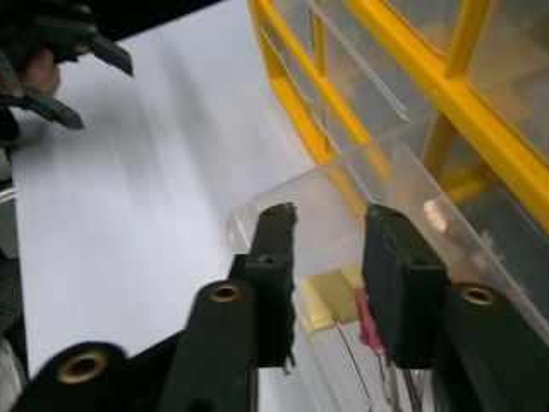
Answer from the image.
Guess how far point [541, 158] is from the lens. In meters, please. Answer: 0.118 m
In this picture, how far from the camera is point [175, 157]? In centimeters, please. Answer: 42.6 cm
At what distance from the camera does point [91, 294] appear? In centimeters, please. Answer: 36.2 cm
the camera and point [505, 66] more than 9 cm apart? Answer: Yes
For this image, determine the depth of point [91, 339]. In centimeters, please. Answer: 35.0 cm
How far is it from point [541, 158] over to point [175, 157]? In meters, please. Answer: 0.368 m
